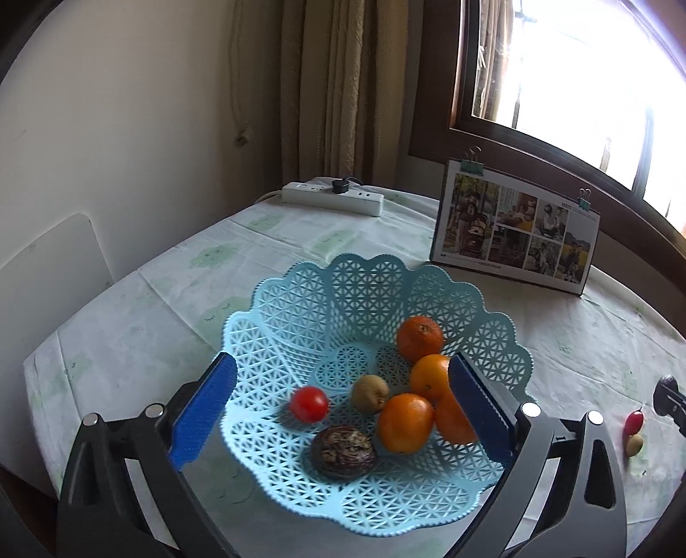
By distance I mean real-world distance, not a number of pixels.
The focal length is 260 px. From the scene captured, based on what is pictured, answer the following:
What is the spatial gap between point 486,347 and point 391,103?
671mm

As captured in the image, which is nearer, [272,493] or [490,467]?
[272,493]

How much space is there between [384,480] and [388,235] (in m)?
0.332

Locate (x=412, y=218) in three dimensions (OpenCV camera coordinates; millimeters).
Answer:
(129, -111, 450)

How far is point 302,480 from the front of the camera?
0.110m

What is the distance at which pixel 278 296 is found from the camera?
20.6cm

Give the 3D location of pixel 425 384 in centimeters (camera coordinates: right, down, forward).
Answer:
(5.6, 6.9, 15.8)

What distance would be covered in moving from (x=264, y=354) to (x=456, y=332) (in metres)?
0.159

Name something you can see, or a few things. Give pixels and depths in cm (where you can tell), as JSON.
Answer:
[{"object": "dark wrinkled fruit", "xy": [343, 450], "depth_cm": 12.5}, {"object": "light blue lattice basket", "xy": [368, 283], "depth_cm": 24.1}, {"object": "photo calendar", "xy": [514, 229], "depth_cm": 30.2}, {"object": "white power strip", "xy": [332, 198], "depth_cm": 44.7}, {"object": "red tomato", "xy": [309, 404], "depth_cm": 15.4}, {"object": "red fruit", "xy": [634, 421]}]

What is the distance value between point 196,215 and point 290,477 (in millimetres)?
694

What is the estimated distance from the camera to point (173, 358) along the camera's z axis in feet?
0.631

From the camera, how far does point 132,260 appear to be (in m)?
0.501

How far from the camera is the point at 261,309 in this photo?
19.2 centimetres

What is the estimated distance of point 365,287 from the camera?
240mm

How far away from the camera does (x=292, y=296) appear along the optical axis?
0.708 ft

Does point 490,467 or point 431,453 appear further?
point 431,453

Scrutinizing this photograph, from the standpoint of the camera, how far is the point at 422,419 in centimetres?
13.7

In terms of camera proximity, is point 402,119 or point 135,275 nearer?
point 135,275
